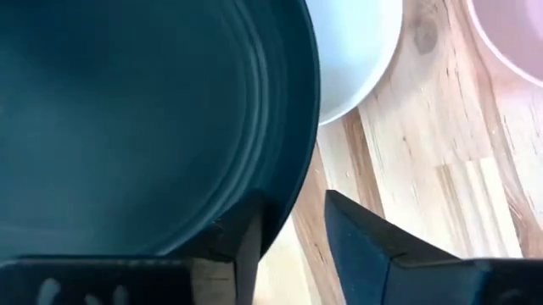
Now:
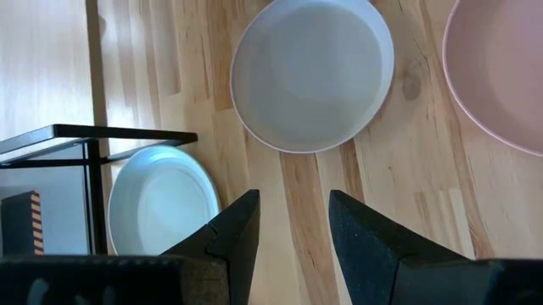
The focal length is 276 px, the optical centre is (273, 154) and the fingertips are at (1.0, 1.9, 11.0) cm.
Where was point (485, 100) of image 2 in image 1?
[524, 39]
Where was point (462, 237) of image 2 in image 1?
[499, 216]
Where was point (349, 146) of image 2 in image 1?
[353, 117]
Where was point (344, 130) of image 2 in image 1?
[346, 99]
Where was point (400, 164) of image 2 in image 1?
[416, 133]
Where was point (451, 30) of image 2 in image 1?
out of view
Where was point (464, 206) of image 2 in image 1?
[500, 177]
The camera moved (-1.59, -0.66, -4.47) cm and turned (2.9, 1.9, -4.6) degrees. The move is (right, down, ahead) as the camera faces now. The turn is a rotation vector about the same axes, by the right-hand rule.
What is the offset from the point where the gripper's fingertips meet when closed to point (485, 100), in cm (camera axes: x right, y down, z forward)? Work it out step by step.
Match in image 1: (524, 39)
Lens distortion: small
With the camera's turn undone = (524, 39) rotated by (-2.9, -1.9, 4.6) degrees = (511, 77)
Shift in x = 511 - 485 = 26 px
Pixels from centre = 511 - 273 = 238 px
Depth = (focal length * move right - pixels from centre * move ahead) / shift = (276 * (-1.59) - 238 * (-4.47)) / 26 = (-438.84 - (-1063.86)) / 26 = 625.02 / 26 = 24.0 cm
Right of the camera ≈ 18.8 cm
Down from the camera ≈ -4.8 cm
Offset = (right, down, depth) - fingertips = (18.8, -4.8, 24.0) - (1.0, 1.9, 11.0) = (17.8, -6.7, 13.0) cm
If I closed now, would that point be between the fingertips? no
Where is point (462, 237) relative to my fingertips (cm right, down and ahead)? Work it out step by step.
Match in image 1: (499, 216)
Lens distortion: small
With the camera's turn undone = (499, 216) rotated by (-2.9, -1.9, 4.6) degrees = (481, 246)
Shift in x = 481 - 462 = 19 px
Pixels from centre = 481 - 273 = 208 px
Depth = (focal length * move right - pixels from centre * move ahead) / shift = (276 * (-1.59) - 208 * (-4.47)) / 19 = (-438.84 - (-929.76)) / 19 = 490.92 / 19 = 25.8 cm
Right of the camera ≈ 18.0 cm
Down from the camera ≈ 7.9 cm
Offset = (right, down, depth) - fingertips = (18.0, 7.9, 25.8) - (1.0, 1.9, 11.0) = (17.0, 6.0, 14.8) cm
If I closed now, would that point be between the fingertips? no
